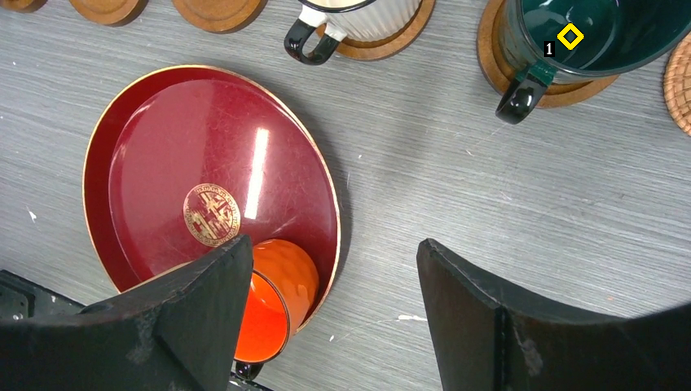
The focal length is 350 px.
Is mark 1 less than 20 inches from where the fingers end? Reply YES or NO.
YES
